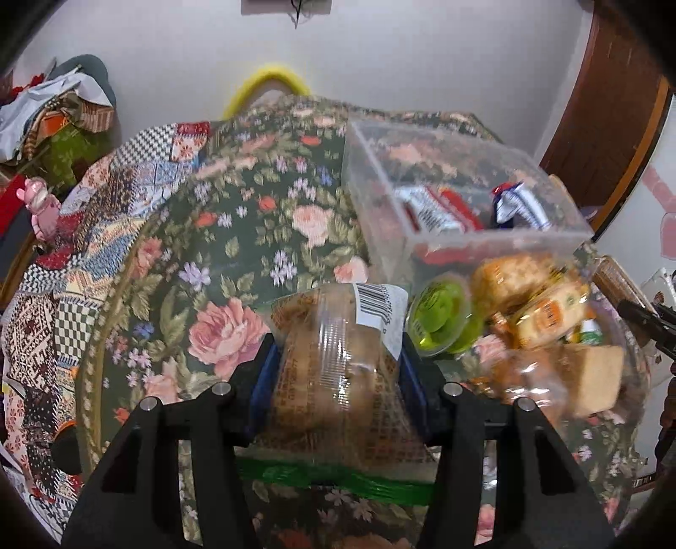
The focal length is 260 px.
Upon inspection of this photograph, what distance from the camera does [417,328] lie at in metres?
0.17

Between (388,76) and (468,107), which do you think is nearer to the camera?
(388,76)

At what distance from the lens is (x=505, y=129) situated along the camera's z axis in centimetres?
140.9

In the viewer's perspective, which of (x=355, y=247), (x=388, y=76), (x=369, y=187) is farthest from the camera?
(x=388, y=76)

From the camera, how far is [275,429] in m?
0.07

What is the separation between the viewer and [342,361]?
0.262ft

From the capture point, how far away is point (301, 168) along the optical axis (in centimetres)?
27.4

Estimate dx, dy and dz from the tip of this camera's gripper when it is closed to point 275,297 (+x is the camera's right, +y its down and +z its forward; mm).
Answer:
(-48, -17, 63)

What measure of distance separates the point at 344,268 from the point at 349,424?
15.3cm

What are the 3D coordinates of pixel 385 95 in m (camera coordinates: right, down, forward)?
(0.253, -0.973, 1.167)

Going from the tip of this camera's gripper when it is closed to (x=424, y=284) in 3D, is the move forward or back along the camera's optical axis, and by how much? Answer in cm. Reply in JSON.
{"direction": "forward", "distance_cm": 5.5}

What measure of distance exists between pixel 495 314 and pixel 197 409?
0.652 feet

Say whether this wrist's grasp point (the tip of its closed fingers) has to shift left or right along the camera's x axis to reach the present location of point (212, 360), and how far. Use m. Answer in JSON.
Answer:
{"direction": "left", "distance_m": 0.084}

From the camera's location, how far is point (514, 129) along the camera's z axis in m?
1.41

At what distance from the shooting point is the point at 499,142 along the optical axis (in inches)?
18.78

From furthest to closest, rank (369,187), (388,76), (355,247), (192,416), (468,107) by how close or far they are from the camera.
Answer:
(468,107) > (388,76) > (355,247) > (369,187) > (192,416)

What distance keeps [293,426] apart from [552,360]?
0.517ft

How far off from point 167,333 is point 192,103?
4.425 ft

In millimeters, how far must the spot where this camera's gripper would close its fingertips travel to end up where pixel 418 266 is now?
69

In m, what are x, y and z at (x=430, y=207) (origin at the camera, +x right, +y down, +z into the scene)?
(0.081, -0.058, 0.217)

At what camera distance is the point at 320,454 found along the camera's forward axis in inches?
2.59

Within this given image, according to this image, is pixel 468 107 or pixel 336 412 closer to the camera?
pixel 336 412

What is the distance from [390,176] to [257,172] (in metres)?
0.15

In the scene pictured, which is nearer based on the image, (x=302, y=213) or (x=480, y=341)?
(x=480, y=341)

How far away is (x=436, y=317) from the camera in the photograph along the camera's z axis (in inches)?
6.17

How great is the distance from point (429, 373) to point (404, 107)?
1.56 metres

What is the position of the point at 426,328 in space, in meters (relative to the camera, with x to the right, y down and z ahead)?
(0.058, 0.036, 0.161)
